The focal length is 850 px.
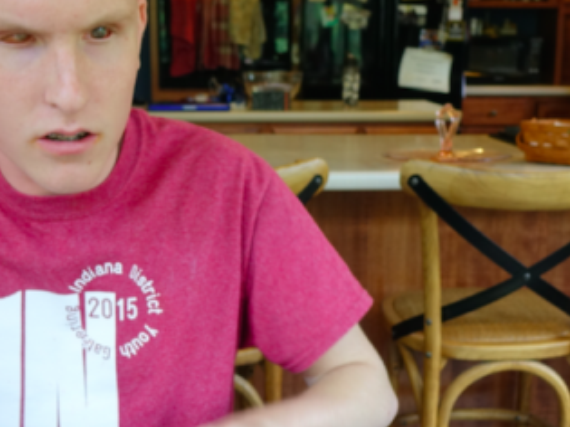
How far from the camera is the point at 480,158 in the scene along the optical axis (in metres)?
2.07

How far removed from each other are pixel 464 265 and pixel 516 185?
0.56m

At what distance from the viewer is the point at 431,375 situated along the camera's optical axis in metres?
1.67

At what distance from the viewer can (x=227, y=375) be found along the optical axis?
95 cm

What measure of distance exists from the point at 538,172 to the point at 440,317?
35 centimetres

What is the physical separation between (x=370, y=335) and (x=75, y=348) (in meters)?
1.27

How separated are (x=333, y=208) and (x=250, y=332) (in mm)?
1020

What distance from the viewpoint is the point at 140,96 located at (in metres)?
5.64

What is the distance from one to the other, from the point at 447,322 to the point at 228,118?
6.63 feet

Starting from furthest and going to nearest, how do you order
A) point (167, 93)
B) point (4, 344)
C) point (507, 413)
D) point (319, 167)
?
point (167, 93) > point (507, 413) > point (319, 167) > point (4, 344)

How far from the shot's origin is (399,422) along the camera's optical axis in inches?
78.5

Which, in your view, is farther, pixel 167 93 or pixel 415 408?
pixel 167 93

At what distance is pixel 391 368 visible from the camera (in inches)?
75.6

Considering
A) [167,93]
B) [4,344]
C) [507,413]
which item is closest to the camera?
[4,344]

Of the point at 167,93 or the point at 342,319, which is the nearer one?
the point at 342,319

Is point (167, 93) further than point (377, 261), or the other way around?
point (167, 93)

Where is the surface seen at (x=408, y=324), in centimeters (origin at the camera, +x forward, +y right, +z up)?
(173, 25, -23)

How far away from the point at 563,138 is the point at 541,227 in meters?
0.23

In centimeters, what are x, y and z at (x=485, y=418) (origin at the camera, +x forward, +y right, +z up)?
(201, 48, -49)

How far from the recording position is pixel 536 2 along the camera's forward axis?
19.1ft

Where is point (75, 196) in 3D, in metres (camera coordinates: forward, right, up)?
(0.90, -0.22, 0.02)

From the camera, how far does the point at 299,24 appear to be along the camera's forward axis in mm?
5274

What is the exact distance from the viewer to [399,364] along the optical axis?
1.91 metres
